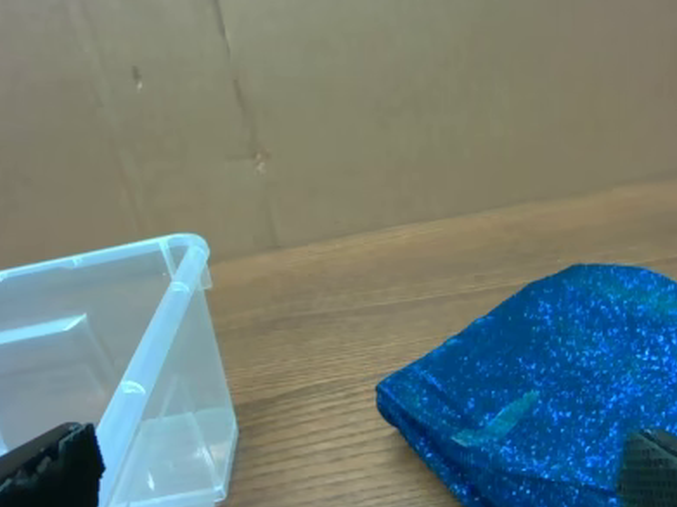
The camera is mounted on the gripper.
The spot at (168, 267) sits 35.5 cm from the camera.
The spot at (373, 196) sits 63.7 cm from the camera.
The spot at (281, 452) sits 36.1 cm from the camera.
The spot at (627, 231) sits 51.7 cm from the camera.
The spot at (617, 25) sits 56.1 cm from the camera.
The spot at (473, 2) sits 55.6 cm from the camera.
Seen from the camera, the spot at (577, 166) lies at a depth of 61.8 cm.
